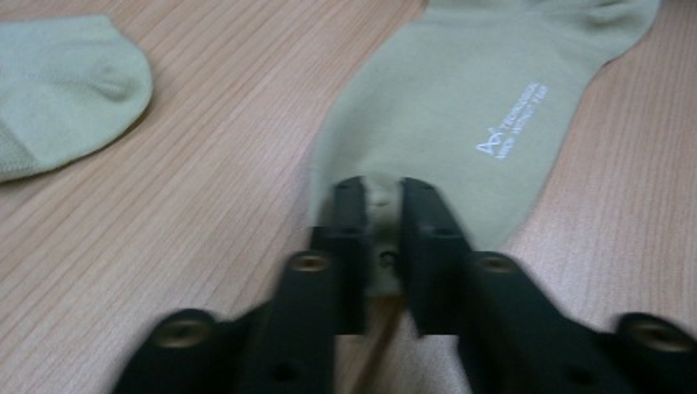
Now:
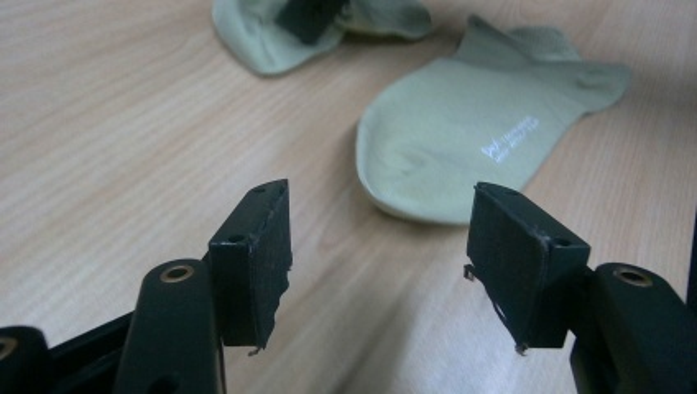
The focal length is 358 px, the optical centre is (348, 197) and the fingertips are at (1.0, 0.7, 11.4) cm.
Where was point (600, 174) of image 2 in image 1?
[623, 161]
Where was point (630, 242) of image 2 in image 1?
[671, 254]
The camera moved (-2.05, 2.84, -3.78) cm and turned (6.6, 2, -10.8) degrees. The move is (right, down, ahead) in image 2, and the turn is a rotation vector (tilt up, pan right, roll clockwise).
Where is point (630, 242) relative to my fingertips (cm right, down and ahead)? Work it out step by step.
In image 1: (671, 254)
Lens distortion: small
Corrected for the turn = (671, 254) rotated by (-6.6, -2, 10.8) degrees = (640, 354)
Shift in y = 354 - 242 = 112 px
Pixels from centre = 354 - 197 = 157 px
Depth = (focal length * move down - pixels from centre * move ahead) / shift = (358 * 2.84 - 157 * (-3.78)) / 112 = (1016.72 - (-593.46)) / 112 = 1610.18 / 112 = 14.4 cm
Right of the camera ~ 11.5 cm
Down from the camera ~ 1.8 cm
Offset = (right, down, depth) - fingertips = (11.5, 1.8, 14.4) - (1.0, 0.7, 11.4) = (10.5, 1.1, 3.0) cm
Between the fingers? no
